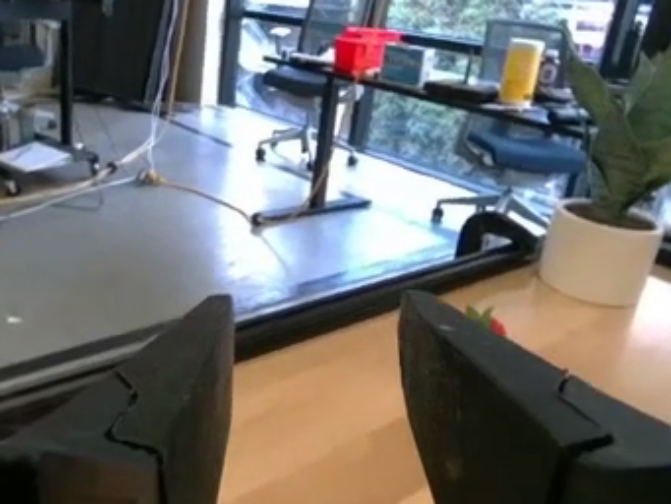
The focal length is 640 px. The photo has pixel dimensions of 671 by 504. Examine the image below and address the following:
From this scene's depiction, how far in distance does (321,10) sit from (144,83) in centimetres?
147.1

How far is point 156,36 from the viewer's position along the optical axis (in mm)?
4286

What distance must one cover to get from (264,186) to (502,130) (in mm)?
1236

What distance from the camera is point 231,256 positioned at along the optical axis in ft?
8.52

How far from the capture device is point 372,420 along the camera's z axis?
405 mm

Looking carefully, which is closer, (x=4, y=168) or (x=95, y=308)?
(x=95, y=308)

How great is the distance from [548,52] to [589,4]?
1213 millimetres

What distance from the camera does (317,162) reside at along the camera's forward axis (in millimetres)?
3228

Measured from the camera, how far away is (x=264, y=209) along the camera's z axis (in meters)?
3.11

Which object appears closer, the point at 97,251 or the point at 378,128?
the point at 97,251

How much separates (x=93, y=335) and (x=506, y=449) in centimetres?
200.7

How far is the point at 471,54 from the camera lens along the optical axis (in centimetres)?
365.4

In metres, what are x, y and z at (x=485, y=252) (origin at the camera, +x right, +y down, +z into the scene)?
(0.145, 0.000, 0.654)

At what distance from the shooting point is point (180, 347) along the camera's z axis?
84 mm

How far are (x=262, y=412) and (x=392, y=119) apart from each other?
142.51 inches

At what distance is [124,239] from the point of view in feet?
8.46

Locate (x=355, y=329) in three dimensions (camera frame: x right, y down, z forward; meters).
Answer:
(0.013, 0.060, 0.505)

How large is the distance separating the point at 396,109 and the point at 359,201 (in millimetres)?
777

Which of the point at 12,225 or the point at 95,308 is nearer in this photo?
the point at 95,308

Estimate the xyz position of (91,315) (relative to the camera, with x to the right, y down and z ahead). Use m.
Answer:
(-0.800, 0.211, 2.012)

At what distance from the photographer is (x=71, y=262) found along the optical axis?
2.32m

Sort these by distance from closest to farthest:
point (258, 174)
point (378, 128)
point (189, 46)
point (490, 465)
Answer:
point (490, 465), point (258, 174), point (378, 128), point (189, 46)

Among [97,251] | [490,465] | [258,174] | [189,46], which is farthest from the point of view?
[189,46]
